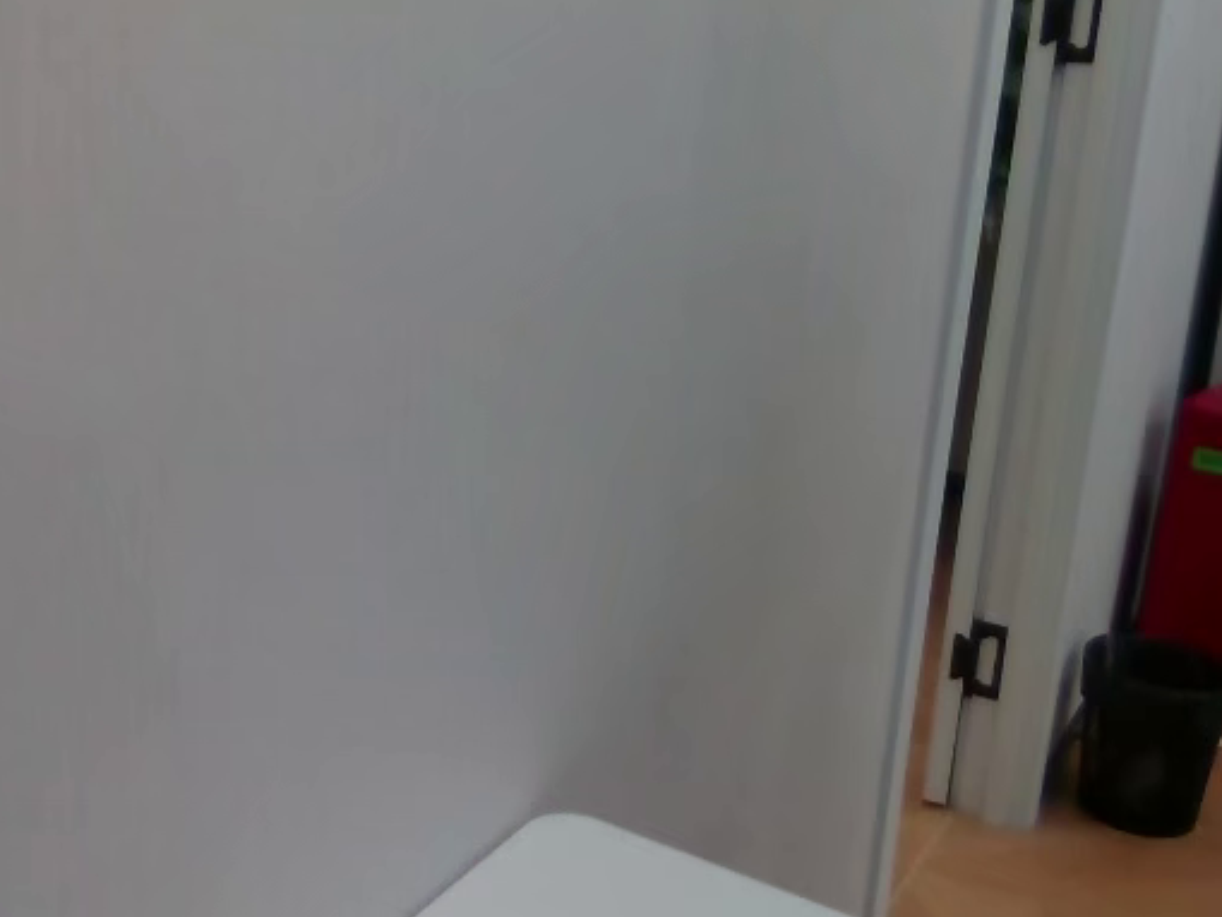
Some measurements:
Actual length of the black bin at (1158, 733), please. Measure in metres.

0.319

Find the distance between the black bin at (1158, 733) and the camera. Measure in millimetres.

2254

